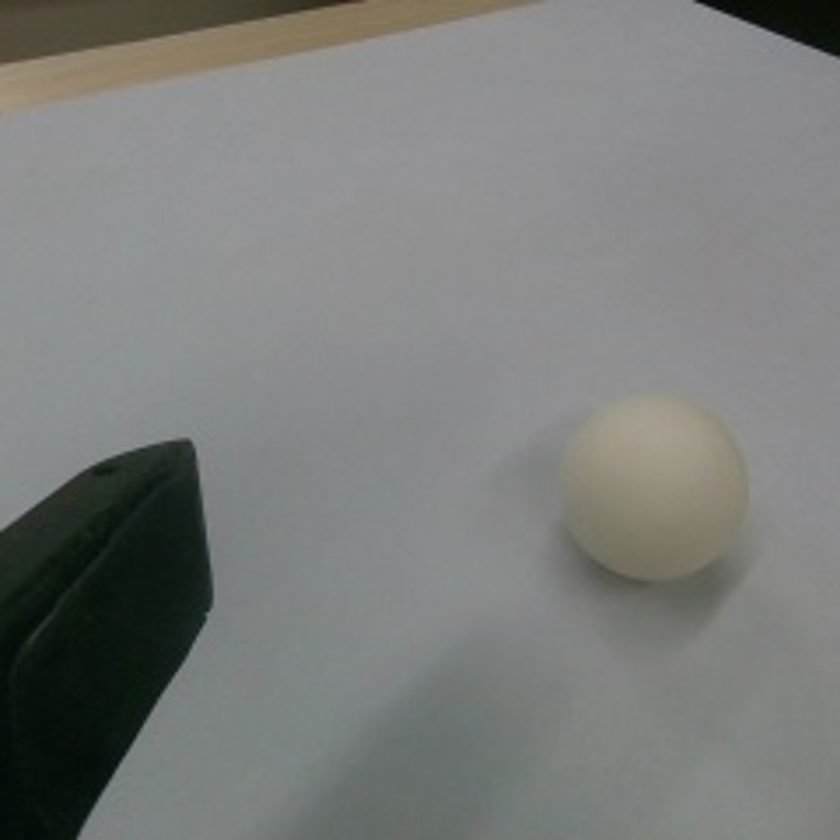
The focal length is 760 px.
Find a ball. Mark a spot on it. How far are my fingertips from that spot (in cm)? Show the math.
Where the fingertips would meet: pixel (548, 470), depth ≈ 11.4 cm
Ball: pixel (652, 484), depth ≈ 14.8 cm
Ahead = object depth - fingertip depth = 14.8 - 11.4 = 3.4 cm
Right of the fingertips ≈ 2.3 cm
Down from the fingertips ≈ 0.5 cm
Straight-line distance = sqrt(ahead^2 + right^2 + down^2) = sqrt(3.4^2 + 2.3^2 + 0.5^2) = 4.1 cm
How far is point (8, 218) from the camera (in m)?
0.245
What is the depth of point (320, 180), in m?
0.281
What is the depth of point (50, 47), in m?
1.256
